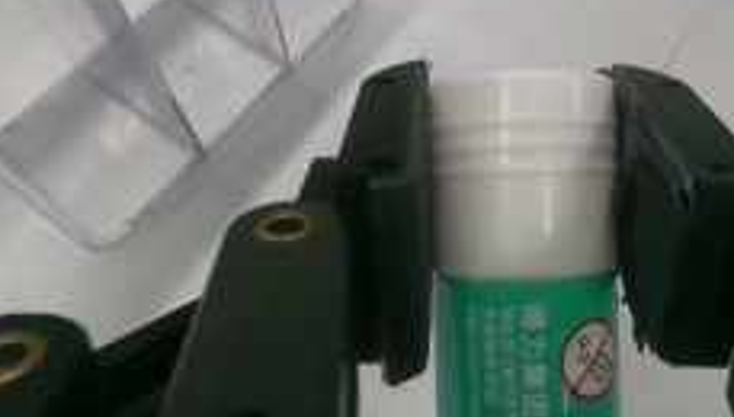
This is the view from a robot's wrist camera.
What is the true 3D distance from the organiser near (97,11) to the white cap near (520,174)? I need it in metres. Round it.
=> 0.12 m
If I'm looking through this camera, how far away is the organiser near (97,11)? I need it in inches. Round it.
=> 7 in
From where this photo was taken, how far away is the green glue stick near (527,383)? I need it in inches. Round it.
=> 4 in
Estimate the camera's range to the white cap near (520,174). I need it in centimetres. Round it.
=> 10 cm
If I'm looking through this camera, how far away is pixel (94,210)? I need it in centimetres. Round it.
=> 22 cm
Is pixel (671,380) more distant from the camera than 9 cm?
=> yes
